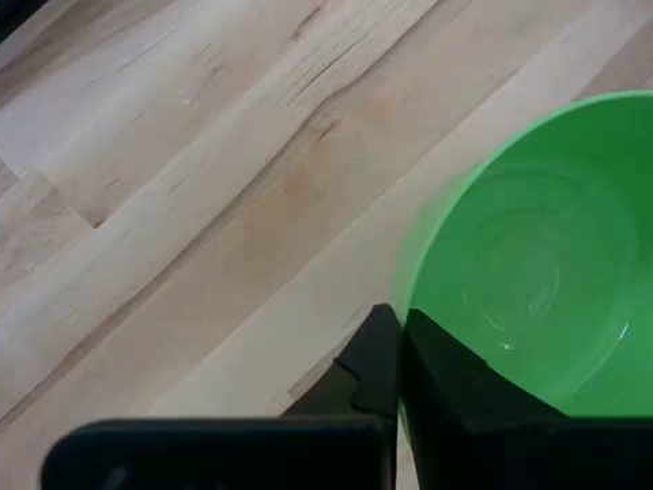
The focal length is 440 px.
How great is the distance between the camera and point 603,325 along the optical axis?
0.494 feet

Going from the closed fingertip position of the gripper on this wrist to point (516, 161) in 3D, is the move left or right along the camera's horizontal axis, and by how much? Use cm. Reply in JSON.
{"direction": "right", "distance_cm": 4.1}

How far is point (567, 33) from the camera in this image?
0.764 feet

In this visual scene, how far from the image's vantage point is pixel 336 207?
0.237 m

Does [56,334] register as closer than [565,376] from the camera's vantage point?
No

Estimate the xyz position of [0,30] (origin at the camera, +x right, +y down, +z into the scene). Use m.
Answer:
(-0.159, -0.105, 0.226)

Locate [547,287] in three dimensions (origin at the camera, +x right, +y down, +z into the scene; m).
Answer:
(0.077, 0.015, 0.149)

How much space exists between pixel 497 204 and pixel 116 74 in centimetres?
20.1

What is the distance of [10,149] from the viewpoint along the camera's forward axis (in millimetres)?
233

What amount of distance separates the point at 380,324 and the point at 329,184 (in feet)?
0.497

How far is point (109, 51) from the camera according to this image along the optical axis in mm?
231

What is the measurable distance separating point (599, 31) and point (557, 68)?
3.2 cm

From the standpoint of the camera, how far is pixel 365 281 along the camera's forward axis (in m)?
0.240

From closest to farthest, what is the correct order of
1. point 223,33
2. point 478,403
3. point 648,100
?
1. point 478,403
2. point 648,100
3. point 223,33

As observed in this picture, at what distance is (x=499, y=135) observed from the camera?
23.6cm

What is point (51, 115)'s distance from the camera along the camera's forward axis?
0.763ft

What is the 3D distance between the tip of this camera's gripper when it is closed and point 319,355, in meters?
0.141

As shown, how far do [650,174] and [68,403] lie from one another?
0.282m

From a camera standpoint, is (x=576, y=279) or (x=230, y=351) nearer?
(x=576, y=279)

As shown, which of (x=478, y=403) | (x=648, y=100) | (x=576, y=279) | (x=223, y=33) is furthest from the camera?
(x=223, y=33)

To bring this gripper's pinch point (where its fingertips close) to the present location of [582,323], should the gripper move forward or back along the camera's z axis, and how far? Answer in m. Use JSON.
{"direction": "forward", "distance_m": 0.042}

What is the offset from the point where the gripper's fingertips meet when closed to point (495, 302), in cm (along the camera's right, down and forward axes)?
(4.1, 0.0, 4.0)

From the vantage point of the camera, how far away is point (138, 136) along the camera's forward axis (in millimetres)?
234

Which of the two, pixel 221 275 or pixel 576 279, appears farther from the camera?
pixel 221 275

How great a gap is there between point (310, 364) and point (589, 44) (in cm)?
23.4

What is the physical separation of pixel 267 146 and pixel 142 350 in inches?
5.01

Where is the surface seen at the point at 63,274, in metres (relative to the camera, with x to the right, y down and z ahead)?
(-0.137, 0.015, 0.237)
